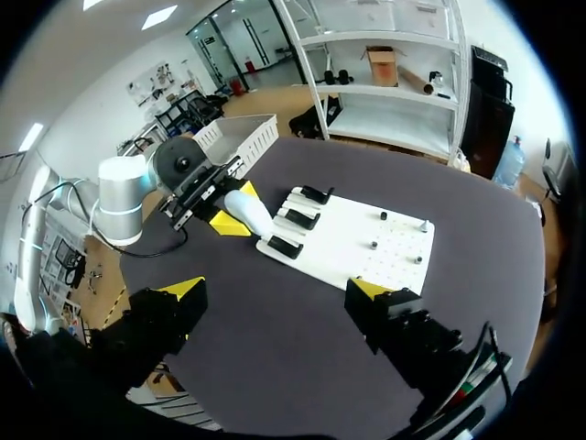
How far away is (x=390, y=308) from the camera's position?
0.061 meters

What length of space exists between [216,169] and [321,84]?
1441mm

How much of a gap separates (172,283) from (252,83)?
454.6cm

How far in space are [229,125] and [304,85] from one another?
2.989m

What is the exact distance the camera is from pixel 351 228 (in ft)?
1.046

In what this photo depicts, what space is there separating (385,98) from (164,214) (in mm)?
1926

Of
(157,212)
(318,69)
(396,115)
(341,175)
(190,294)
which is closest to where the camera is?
(190,294)

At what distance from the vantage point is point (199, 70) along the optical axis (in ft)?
10.085

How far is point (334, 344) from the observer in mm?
224

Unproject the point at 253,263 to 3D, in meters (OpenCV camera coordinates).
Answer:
(-0.053, 0.092, 0.349)

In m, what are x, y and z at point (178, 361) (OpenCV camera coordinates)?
(-0.208, 0.297, 0.261)

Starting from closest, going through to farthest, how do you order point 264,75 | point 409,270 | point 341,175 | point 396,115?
point 409,270, point 341,175, point 396,115, point 264,75

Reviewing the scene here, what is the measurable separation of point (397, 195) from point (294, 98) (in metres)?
2.847

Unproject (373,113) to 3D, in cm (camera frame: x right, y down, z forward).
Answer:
(86.8, -95.6, 151.6)

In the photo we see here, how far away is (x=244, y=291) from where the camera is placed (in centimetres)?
32.1

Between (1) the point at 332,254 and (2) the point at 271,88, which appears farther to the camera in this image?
(2) the point at 271,88

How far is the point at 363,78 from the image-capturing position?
1.142m

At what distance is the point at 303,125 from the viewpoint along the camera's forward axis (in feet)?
5.655

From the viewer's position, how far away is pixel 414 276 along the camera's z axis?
0.762 feet

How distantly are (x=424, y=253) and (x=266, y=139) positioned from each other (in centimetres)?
49.7

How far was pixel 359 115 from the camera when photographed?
155.7 centimetres

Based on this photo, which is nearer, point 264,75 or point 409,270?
point 409,270

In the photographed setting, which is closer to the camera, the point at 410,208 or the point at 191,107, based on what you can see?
the point at 410,208
